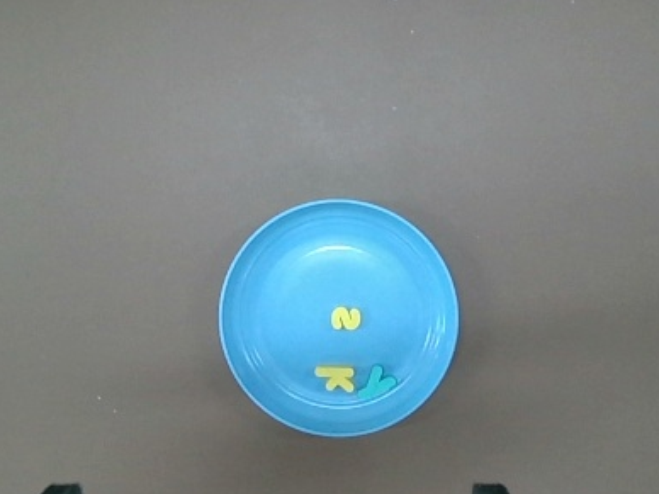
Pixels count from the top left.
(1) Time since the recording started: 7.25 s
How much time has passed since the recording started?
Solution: 7.25 seconds
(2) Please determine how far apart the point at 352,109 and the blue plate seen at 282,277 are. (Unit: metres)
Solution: ~0.155 m
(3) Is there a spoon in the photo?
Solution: No, there is no spoon in the photo.
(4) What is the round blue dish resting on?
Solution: The round blue dish is resting on a plain grey-brown surface.
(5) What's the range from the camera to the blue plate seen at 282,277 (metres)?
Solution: ~0.560 m
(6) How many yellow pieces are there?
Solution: There are two yellow pieces.
